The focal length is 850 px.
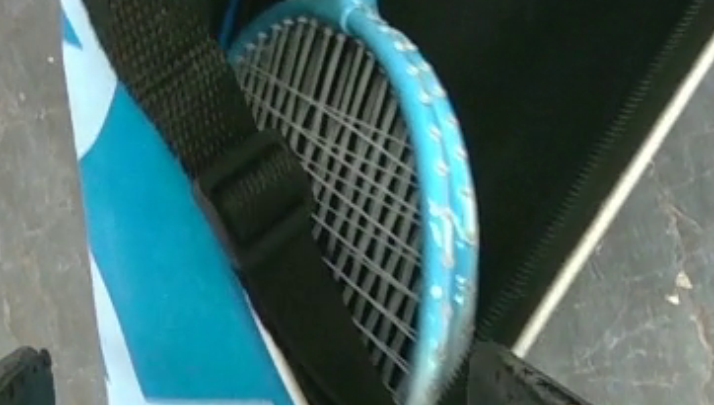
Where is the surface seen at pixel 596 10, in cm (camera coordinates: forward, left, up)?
(25.1, -6.6, 5.3)

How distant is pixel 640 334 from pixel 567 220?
134 mm

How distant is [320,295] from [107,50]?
2.41 inches

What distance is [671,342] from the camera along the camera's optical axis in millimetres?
328

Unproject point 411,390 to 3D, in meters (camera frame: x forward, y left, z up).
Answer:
(0.186, -0.011, -0.041)

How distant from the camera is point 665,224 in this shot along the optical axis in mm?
323

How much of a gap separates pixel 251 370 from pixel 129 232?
0.038m

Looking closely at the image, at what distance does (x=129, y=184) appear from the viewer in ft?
0.541

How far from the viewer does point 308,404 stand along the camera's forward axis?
17.2 centimetres

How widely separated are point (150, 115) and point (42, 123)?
0.935ft

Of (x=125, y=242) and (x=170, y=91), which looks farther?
(x=125, y=242)

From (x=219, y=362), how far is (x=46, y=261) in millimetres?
278

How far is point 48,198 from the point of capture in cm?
41.6

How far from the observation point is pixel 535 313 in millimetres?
205

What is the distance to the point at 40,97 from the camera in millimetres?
408

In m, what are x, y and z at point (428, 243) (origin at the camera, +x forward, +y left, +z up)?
(0.196, -0.016, -0.010)

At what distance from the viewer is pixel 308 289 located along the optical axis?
16.6 cm

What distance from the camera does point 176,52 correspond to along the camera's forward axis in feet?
0.492

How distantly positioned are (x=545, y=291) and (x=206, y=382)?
0.082 m
